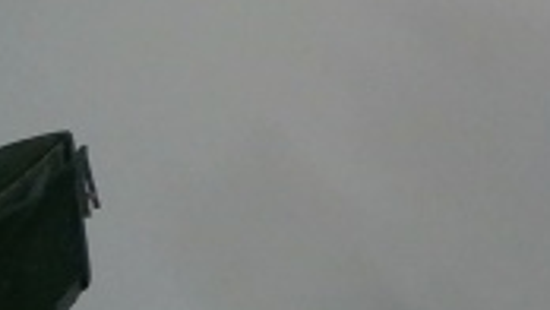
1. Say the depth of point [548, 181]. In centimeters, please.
about 18.1 centimeters
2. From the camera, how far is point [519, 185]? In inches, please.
about 7.1 inches
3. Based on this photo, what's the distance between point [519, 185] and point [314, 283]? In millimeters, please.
about 61 millimeters
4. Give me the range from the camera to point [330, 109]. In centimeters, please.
about 20.2 centimeters
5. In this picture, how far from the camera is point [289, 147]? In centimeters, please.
about 19.8 centimeters
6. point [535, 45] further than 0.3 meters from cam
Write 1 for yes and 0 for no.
0
